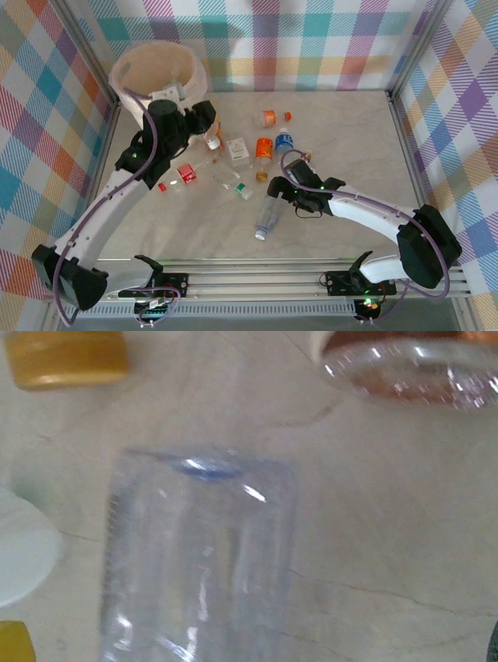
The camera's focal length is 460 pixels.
Gripper-to-loose yellow cap near <66, 353> alignment offset, please.
Options: left by 67 millimetres / up by 38 millimetres | right by 67 millimetres / up by 38 millimetres | left by 67 millimetres / down by 38 millimetres | right by 67 millimetres / down by 38 millimetres
left by 67 millimetres / up by 38 millimetres
Tell me whether the jaws would still fall short of the loose yellow cap near <66, 353> once pushed 50 millimetres along their axis.
Options: Yes | No
Yes
